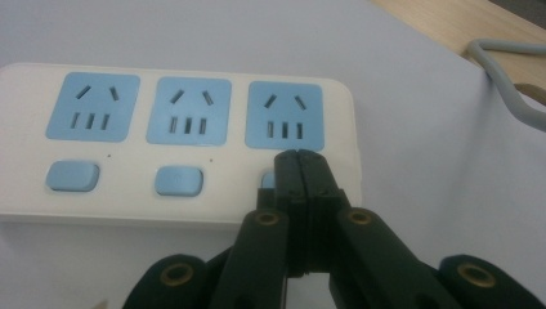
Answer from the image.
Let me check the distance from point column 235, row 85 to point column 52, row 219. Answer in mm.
around 93 millimetres
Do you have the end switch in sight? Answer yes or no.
yes
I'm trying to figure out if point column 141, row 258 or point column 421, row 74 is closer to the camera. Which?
point column 141, row 258
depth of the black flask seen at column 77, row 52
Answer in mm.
I can't answer that: there isn't a black flask in the photo.
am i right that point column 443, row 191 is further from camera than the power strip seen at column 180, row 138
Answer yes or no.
yes
